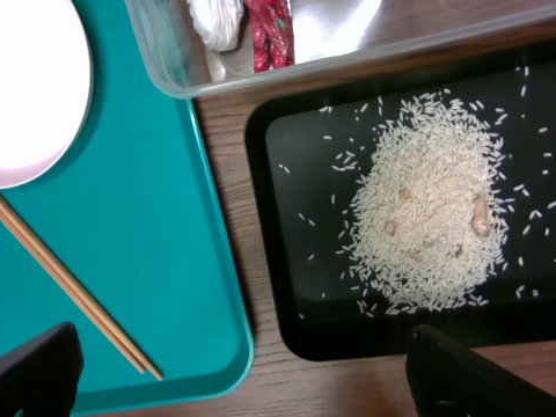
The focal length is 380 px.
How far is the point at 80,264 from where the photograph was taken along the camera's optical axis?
0.31 meters

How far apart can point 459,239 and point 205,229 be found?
190mm

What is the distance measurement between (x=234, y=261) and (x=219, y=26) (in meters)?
0.17

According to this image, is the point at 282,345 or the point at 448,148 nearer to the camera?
the point at 448,148

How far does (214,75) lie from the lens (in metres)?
0.28

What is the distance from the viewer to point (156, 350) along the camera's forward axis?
321 mm

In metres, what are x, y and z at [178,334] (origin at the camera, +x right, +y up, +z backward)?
(-0.086, -0.108, -0.317)

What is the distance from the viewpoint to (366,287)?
0.30 metres

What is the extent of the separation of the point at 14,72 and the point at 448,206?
35.4cm

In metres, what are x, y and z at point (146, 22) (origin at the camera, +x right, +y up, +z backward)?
(-0.068, 0.097, -0.188)

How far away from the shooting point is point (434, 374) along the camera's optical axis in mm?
86

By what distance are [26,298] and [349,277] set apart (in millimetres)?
288

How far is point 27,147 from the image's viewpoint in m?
0.29

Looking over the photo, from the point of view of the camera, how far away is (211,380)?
317mm

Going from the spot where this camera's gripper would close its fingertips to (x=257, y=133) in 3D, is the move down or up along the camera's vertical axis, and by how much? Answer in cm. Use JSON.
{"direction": "up", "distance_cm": 9.0}

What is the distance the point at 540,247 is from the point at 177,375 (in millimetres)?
302

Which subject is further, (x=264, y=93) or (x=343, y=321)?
(x=343, y=321)

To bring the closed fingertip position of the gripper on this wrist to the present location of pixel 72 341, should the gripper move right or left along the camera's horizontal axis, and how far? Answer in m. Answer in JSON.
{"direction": "left", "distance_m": 0.041}

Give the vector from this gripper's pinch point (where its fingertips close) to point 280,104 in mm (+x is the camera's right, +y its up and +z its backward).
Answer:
(11, 109, -175)

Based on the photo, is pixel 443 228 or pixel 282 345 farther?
pixel 282 345

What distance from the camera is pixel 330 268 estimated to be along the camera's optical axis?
299 mm

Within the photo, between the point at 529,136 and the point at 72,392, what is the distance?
0.30 meters

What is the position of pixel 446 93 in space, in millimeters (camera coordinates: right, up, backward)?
(117, 80, -272)

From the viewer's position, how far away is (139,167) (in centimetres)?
29.6

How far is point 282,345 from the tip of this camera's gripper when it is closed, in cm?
23.3
